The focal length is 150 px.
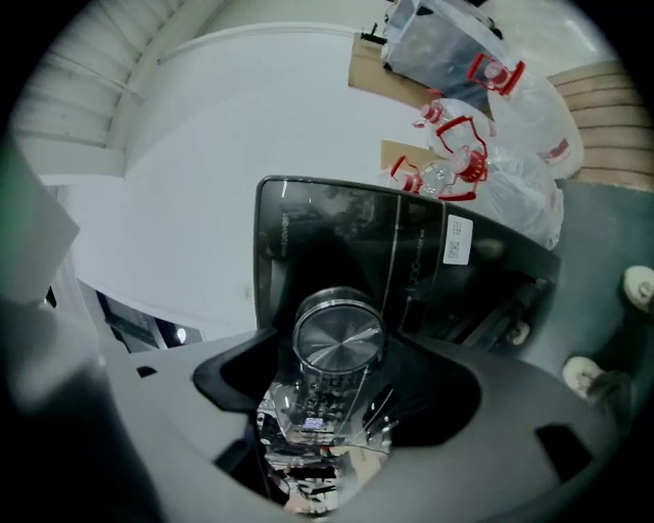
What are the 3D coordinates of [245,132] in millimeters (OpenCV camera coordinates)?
(-462, -683, 629)

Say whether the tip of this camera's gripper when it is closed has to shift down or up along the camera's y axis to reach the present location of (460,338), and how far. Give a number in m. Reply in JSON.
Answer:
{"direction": "down", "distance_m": 0.030}

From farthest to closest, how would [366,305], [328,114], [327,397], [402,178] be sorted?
[328,114] > [402,178] > [327,397] > [366,305]

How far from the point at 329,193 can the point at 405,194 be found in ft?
0.162

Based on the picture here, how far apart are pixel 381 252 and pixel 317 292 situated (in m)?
0.049

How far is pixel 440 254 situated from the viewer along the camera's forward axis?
10.0 centimetres

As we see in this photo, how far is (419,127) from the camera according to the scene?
1.565ft

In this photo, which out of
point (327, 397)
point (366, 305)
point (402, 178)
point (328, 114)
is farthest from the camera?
point (328, 114)

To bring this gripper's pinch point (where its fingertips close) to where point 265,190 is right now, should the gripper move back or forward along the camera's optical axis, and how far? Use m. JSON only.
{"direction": "back", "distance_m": 0.020}

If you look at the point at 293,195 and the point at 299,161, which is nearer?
the point at 293,195

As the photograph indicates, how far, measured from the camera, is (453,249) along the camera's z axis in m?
0.100

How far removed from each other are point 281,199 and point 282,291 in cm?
5.9

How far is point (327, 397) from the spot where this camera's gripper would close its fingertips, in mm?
77

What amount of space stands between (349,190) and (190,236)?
109.1cm

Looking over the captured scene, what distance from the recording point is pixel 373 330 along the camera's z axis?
0.086m

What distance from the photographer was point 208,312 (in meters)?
0.901

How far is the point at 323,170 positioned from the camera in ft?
2.449

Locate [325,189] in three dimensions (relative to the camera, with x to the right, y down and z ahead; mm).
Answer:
(-4, -42, 89)

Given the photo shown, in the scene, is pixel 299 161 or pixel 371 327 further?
pixel 299 161

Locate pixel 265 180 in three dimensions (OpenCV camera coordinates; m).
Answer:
(-0.041, -0.049, 0.086)

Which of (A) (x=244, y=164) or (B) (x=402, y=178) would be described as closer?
(B) (x=402, y=178)

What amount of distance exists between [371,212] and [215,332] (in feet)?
4.564

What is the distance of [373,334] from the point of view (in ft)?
0.284

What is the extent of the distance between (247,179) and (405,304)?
908 mm

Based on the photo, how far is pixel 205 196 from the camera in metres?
0.696

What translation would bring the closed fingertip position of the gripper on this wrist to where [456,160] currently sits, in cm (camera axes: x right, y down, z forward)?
(27.6, -26.5, 13.8)

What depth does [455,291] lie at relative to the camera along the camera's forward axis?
108mm
